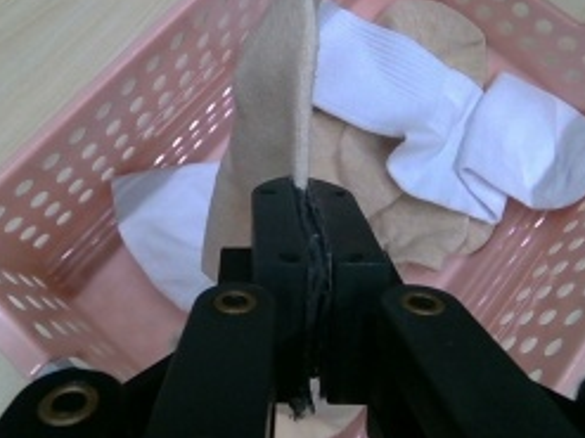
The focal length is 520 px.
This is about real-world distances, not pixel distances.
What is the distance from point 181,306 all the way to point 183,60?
0.12 meters

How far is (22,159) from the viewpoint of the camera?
18.9 cm

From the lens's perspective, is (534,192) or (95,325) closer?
(95,325)

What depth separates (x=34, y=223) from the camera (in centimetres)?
22.5

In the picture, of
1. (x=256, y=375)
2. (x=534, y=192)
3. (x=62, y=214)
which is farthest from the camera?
(x=534, y=192)

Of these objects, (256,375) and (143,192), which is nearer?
(256,375)

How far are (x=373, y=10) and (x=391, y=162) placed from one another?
11.2 cm

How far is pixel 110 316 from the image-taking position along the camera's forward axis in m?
0.26

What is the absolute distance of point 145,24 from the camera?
29.9 cm

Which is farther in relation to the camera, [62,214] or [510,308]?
[510,308]

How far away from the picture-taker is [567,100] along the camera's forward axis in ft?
1.01

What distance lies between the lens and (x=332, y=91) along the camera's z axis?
0.911 ft

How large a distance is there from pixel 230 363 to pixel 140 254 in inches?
7.87

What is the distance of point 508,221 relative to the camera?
0.29 meters

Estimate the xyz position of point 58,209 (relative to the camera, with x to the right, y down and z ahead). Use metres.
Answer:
(-0.110, -0.004, 0.234)

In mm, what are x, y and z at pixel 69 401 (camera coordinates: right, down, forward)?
(-27, 22, 60)

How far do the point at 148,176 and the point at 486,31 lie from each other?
21.3cm

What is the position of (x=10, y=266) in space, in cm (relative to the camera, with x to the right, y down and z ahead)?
(-12.5, 2.1, 21.9)

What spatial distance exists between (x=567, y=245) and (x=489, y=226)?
0.04m

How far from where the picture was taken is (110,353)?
231 millimetres

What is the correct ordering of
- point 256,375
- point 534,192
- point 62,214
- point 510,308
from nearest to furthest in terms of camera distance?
point 256,375 < point 62,214 < point 510,308 < point 534,192

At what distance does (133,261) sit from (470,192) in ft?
0.58

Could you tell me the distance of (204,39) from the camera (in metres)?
0.24
